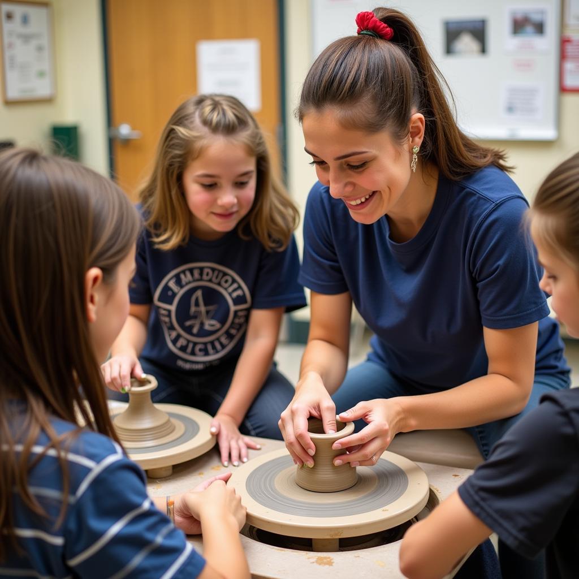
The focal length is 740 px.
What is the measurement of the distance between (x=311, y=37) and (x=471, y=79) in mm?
880

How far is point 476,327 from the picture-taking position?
1.65 m

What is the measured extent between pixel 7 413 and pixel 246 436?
0.81m

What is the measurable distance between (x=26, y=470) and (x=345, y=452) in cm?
60

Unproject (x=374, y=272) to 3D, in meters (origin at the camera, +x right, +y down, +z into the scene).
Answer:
(0.20, -0.04, 1.75)

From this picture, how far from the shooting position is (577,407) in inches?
37.7

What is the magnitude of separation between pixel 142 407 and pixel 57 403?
2.00 ft

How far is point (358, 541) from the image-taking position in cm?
129

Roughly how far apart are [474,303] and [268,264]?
2.11ft

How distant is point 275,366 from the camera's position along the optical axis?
7.20 ft

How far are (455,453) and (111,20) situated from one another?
388 cm

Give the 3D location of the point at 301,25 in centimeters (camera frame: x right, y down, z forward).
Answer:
(7, -145, 403)

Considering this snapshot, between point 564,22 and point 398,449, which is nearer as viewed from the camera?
point 398,449

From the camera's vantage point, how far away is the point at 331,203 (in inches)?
70.1

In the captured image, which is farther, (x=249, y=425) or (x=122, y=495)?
(x=249, y=425)

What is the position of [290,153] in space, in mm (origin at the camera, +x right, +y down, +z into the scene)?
(5, -771, 4172)

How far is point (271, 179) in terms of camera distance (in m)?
2.06

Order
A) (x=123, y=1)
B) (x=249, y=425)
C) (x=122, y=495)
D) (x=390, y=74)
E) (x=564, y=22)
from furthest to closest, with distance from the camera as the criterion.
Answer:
(x=123, y=1) > (x=564, y=22) > (x=249, y=425) > (x=390, y=74) > (x=122, y=495)

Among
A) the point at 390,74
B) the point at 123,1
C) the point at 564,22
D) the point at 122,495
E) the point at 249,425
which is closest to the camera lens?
the point at 122,495

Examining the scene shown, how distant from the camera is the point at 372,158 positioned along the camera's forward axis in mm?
1462

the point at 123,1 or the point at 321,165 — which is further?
the point at 123,1

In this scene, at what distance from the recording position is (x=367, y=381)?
1.89 meters

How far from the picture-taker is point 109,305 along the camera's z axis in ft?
3.49
